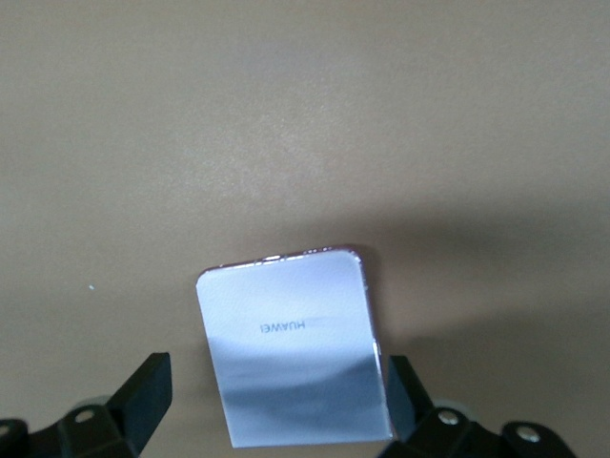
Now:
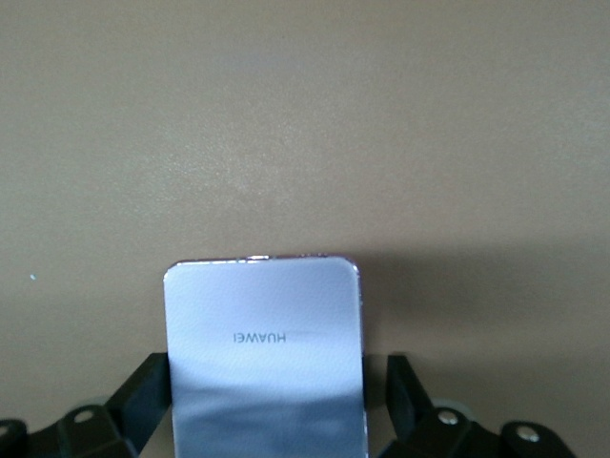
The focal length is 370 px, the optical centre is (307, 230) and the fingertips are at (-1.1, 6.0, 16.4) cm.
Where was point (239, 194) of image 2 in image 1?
[253, 200]
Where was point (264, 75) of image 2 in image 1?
[263, 90]
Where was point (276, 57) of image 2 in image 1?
[273, 72]
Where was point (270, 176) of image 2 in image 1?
[278, 181]
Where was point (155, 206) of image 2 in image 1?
[183, 218]
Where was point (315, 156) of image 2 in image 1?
[317, 159]
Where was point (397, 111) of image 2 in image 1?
[389, 109]
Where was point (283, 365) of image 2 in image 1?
[306, 347]
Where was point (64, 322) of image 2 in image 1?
[121, 322]
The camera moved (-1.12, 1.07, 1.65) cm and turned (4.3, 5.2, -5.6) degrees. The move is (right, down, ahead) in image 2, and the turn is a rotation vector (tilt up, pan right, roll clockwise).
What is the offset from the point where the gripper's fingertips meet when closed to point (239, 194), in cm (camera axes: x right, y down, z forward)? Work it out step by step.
Same point in image 1: (253, 200)
Lens distortion: small
With the camera's turn undone = (253, 200) rotated by (-4.3, -5.2, 5.6) degrees = (220, 221)
Shift in y = 221 - 194 = 27 px
Pixels from centre = 221 - 230 = -9 px
Depth = (focal length * move down - pixels from centre * move ahead) / shift = (370 * 1.07 - (-9) * 1.65) / 27 = (395.9 - (-14.85)) / 27 = 410.75 / 27 = 15.2 cm
Right of the camera = (x - centre x) * depth / focal length = (239 - 307) * 15.2 / 370 = -2.8 cm
Down from the camera = (y - centre y) * depth / focal length = (194 - 230) * 15.2 / 370 = -1.5 cm
From the fingertips = (right, down, depth) - fingertips = (-2.8, -1.5, 15.2) - (-1.1, 6.0, 16.4) = (-1.7, -7.5, -1.2) cm
If I closed now, would that point be between the fingertips? no
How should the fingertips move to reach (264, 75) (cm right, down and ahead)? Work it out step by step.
Same point in image 1: (263, 90)
Lens distortion: small
With the camera's turn undone = (263, 90) rotated by (-4.3, -5.2, 5.6) degrees = (243, 114)
Shift in y = 114 - 75 = 39 px
Pixels from centre = 114 - 230 = -116 px
Depth = (focal length * move down - pixels from centre * move ahead) / shift = (370 * 1.07 - (-116) * 1.65) / 39 = (395.9 - (-191.4)) / 39 = 587.3 / 39 = 15.1 cm
Right of the camera = (x - centre x) * depth / focal length = (264 - 307) * 15.1 / 370 = -1.8 cm
Down from the camera = (y - centre y) * depth / focal length = (75 - 230) * 15.1 / 370 = -6.3 cm
From the fingertips = (right, down, depth) - fingertips = (-1.8, -6.3, 15.1) - (-1.1, 6.0, 16.4) = (-0.7, -12.3, -1.3) cm
If I closed now, would that point be between the fingertips? no
